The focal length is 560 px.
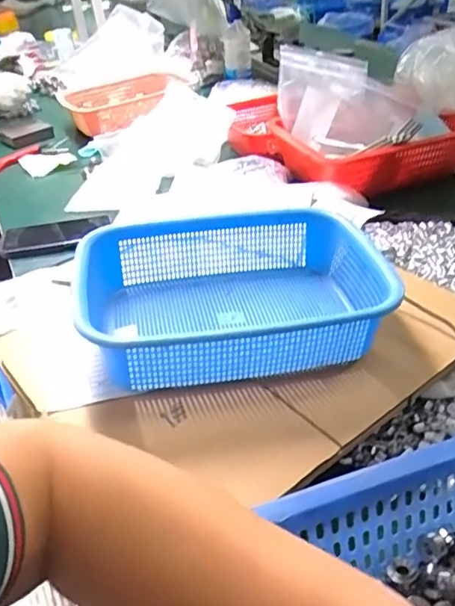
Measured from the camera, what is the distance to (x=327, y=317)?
453mm

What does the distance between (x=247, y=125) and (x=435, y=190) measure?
36.2 cm

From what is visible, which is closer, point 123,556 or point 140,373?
point 123,556

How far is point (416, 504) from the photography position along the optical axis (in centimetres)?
37.7

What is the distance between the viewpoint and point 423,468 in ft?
1.20

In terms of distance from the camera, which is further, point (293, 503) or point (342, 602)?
point (293, 503)

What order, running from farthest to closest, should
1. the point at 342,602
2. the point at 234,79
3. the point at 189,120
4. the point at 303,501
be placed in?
the point at 234,79, the point at 189,120, the point at 303,501, the point at 342,602

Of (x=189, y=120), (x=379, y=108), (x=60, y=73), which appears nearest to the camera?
(x=379, y=108)

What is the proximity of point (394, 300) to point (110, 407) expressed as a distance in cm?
25.9

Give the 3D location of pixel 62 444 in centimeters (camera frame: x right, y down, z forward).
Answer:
(-8.6, 7.4, 29.0)

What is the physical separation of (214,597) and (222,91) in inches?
46.68

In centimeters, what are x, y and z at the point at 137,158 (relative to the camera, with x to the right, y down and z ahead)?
(-16.9, -27.2, 104.0)

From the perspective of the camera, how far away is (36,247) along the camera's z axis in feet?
2.80

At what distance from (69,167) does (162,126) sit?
8.23 inches

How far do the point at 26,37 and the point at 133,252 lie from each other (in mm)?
1494

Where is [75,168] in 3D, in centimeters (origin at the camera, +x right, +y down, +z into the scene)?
(-30.2, -26.6, 110.1)

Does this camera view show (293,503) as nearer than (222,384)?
Yes

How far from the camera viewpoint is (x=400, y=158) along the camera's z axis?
2.775ft

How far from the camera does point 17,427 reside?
0.30 meters

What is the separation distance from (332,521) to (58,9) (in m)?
2.27

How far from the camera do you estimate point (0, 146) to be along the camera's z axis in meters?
1.20

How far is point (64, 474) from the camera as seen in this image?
0.913ft

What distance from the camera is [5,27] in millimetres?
2114
